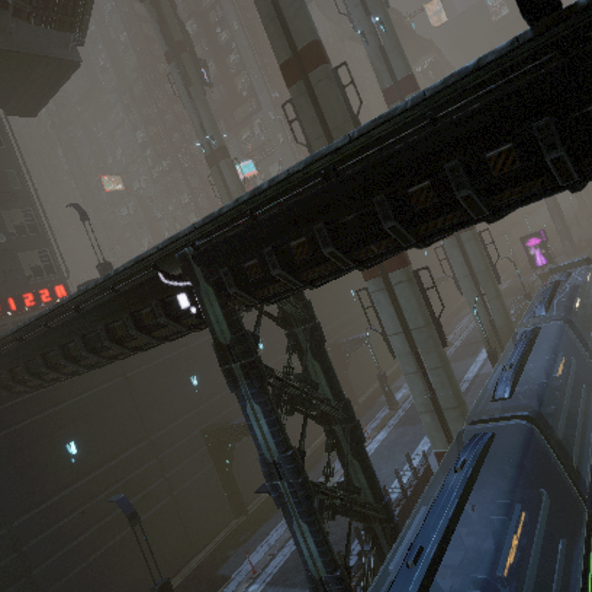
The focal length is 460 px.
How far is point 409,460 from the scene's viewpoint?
21.0 m

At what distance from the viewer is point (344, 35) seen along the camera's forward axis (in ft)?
196

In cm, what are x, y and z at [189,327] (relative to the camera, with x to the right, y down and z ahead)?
(-261, 73, 1215)

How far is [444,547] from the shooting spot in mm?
8573

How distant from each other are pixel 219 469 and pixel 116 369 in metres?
7.36

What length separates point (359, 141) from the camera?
23.9ft

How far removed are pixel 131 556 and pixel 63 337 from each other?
11.7 meters

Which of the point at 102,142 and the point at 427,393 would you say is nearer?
the point at 427,393

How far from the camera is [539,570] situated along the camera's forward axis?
11.7m

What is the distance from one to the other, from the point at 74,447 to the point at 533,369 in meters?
19.0

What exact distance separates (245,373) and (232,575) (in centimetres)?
1337

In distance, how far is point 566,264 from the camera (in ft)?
93.4

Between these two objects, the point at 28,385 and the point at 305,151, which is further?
the point at 305,151

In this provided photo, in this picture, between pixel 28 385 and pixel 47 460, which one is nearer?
pixel 28 385

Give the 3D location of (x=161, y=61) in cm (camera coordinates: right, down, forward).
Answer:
(-1797, -3212, 6264)

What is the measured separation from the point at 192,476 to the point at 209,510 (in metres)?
2.00

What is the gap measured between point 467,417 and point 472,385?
416 inches

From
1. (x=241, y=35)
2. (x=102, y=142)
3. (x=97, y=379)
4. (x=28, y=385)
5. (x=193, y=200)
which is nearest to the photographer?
(x=28, y=385)

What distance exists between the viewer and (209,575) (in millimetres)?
21327

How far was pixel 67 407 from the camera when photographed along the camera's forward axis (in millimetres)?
20906

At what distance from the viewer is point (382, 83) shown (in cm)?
2744

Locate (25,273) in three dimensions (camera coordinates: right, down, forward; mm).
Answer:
(-17469, -1665, 32183)

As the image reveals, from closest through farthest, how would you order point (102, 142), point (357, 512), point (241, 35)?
point (357, 512)
point (241, 35)
point (102, 142)
